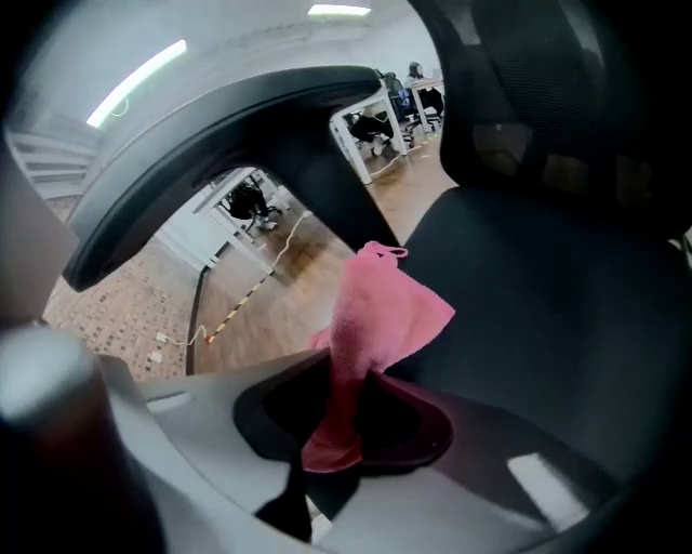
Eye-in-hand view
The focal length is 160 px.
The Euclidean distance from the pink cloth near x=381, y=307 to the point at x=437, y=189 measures 129.9 centimetres.
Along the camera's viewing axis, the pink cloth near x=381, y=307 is 10.0 centimetres out.
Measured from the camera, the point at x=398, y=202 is 111.1 centimetres away.
